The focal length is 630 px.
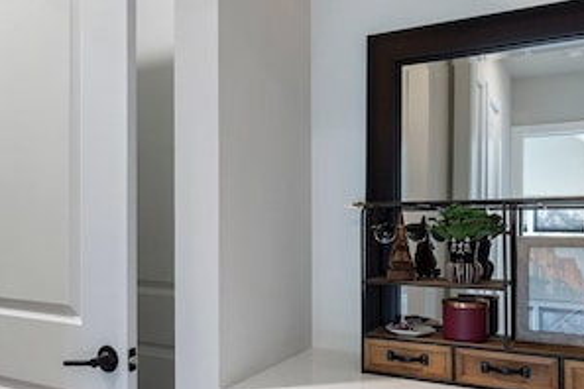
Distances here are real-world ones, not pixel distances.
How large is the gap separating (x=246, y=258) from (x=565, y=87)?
33.1 inches

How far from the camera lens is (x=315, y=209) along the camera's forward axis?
5.91 feet

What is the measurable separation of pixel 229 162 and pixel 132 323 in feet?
1.38

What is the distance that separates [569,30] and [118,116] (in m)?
1.04

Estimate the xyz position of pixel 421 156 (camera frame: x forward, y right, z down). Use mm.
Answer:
(1651, 331, -97)

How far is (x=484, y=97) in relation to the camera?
1593mm

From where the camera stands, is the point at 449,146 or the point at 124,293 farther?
the point at 449,146

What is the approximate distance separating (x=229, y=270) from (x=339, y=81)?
0.69m

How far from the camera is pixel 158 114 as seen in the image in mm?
2051

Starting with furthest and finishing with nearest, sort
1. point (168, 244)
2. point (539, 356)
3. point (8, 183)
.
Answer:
point (168, 244), point (8, 183), point (539, 356)

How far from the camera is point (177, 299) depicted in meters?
1.42

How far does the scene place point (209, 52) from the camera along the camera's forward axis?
1.39 m

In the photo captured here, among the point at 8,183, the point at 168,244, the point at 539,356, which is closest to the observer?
the point at 539,356

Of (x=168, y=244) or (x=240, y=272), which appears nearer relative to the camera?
(x=240, y=272)

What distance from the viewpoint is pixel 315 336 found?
1.79 metres

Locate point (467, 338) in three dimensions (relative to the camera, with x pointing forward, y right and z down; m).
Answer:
(1.41, 0.38, 0.32)

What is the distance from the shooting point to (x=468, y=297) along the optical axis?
1501 millimetres

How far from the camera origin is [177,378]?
142cm

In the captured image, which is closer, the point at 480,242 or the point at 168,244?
the point at 480,242

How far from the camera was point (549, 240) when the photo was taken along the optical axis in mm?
1385

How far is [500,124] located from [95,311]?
1.06 m

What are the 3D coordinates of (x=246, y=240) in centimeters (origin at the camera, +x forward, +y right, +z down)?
(147, -11, 11)

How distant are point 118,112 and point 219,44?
27 centimetres
